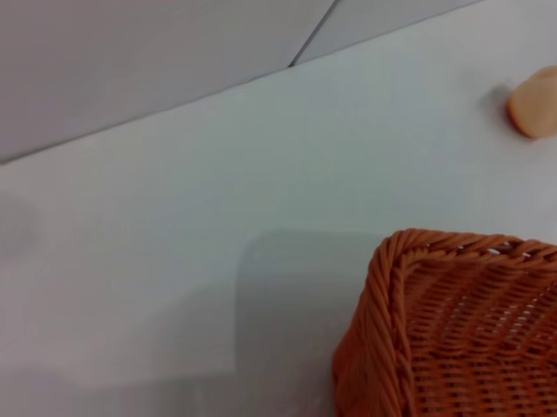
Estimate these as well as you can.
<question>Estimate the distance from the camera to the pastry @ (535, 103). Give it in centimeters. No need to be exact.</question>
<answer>42</answer>
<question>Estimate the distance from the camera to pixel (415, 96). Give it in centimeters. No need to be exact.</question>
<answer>41</answer>
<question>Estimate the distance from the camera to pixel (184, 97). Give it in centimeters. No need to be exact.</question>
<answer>32</answer>
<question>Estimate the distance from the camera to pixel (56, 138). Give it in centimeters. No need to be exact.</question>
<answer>27</answer>
